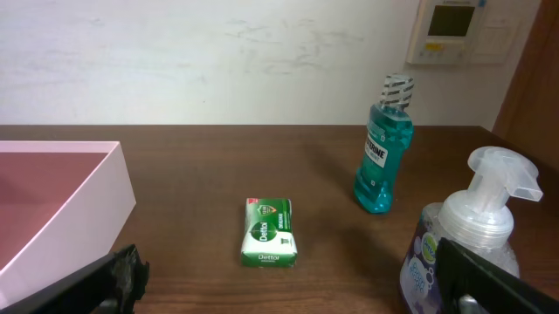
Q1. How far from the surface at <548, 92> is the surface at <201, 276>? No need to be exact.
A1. ~72 cm

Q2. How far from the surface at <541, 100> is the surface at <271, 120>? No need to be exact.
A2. ~56 cm

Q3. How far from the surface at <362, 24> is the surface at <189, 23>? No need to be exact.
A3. ~33 cm

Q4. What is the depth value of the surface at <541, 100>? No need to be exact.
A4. ~57 cm

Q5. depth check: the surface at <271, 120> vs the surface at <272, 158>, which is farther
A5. the surface at <271, 120>

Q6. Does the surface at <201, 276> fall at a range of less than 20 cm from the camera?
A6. no

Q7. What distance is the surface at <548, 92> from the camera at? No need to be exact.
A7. ~56 cm

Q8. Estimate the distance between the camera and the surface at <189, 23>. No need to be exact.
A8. ~52 cm

